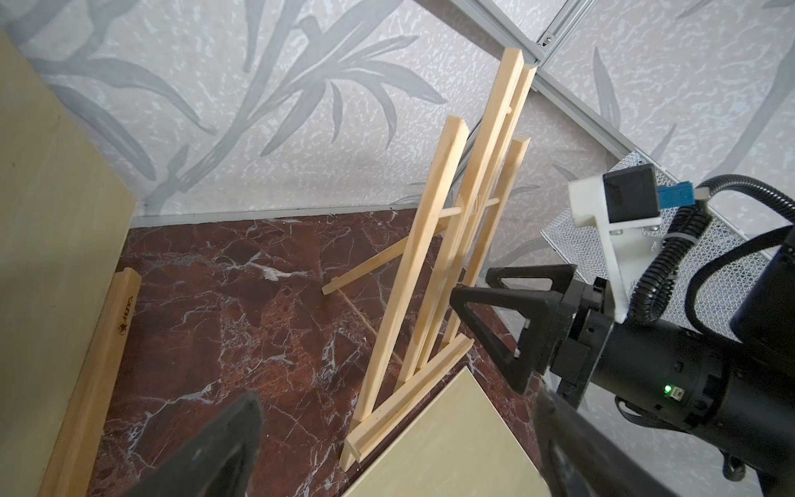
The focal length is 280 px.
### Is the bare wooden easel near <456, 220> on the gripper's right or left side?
right

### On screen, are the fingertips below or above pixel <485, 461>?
above

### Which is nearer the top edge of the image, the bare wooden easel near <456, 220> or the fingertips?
the bare wooden easel near <456, 220>

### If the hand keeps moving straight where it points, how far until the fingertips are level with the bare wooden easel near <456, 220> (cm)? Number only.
16.5

